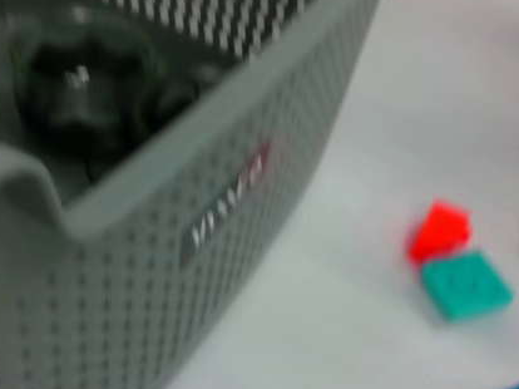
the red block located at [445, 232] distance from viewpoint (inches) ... 15
